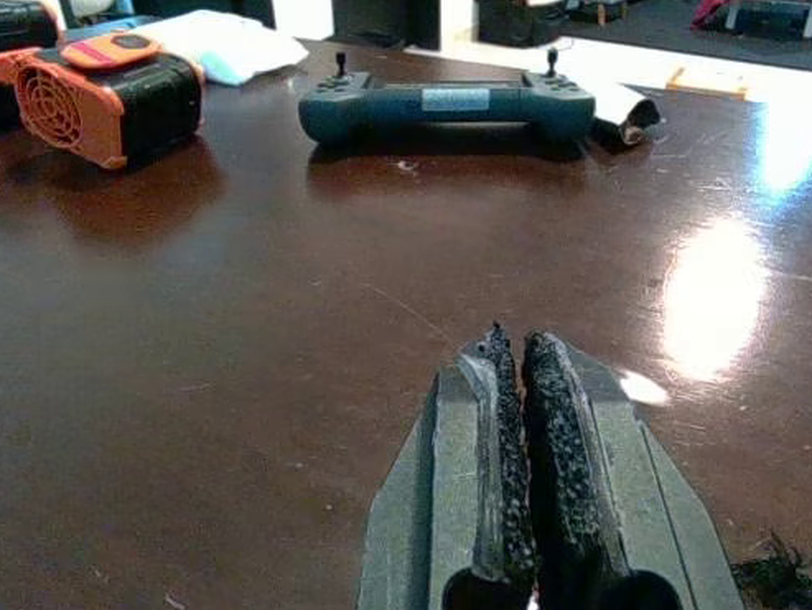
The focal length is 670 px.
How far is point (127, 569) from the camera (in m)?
0.19
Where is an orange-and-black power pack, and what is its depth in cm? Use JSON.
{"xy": [111, 98], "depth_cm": 39.8}
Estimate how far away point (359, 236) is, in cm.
35.5
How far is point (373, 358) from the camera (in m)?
0.27
